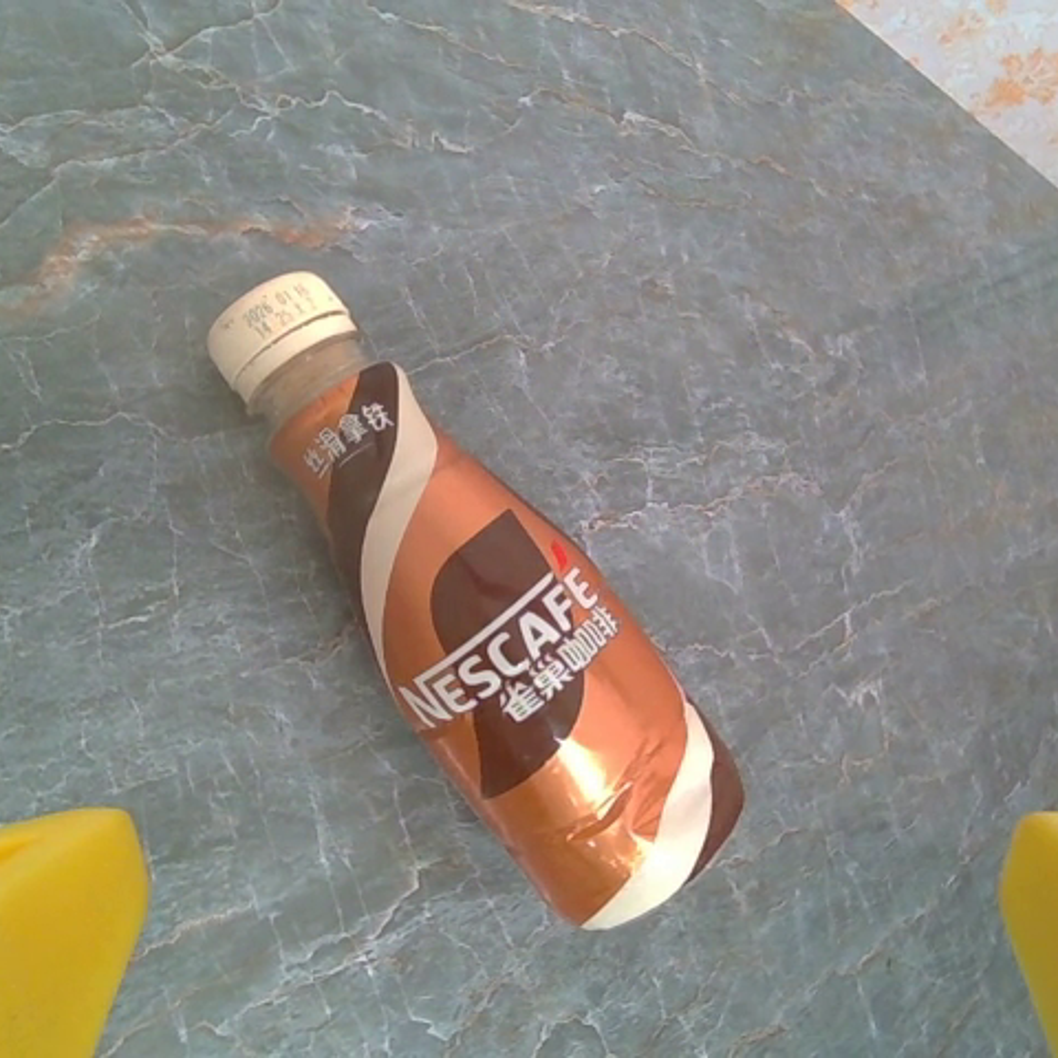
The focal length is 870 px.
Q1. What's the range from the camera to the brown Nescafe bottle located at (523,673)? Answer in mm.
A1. 184 millimeters

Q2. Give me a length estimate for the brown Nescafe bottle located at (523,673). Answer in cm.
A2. 16.1 centimeters

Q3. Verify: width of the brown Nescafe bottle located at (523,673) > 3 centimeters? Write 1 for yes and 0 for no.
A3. 1

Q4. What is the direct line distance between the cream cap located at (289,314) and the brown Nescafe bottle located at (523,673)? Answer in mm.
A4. 94 millimeters

